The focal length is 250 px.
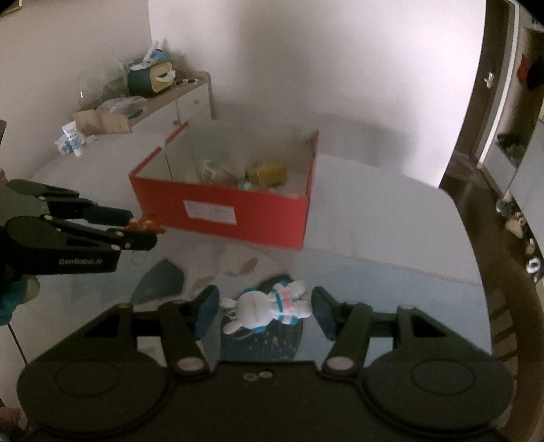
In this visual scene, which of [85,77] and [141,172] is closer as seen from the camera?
[141,172]

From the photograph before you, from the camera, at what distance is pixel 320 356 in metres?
0.265

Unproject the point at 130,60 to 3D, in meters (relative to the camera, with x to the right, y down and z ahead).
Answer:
(-0.656, -0.823, 0.875)

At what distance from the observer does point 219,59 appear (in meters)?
1.001

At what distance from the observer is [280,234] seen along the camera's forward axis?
0.352 meters

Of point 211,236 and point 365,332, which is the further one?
point 211,236

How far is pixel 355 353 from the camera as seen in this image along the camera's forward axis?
2.58 inches

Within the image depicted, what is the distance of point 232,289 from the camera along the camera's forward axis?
32.9 centimetres

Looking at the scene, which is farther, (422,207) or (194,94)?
(194,94)

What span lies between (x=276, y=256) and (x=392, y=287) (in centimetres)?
17.7

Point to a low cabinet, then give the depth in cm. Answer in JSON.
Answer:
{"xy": [170, 102], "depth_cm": 85.8}

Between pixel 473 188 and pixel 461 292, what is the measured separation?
2285mm

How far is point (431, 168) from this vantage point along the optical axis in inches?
41.91

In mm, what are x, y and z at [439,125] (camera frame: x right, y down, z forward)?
(798, -496, 899)

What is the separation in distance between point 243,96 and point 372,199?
955mm

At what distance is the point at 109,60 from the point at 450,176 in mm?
2740

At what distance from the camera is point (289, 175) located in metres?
0.496

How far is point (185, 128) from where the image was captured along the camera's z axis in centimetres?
46.7
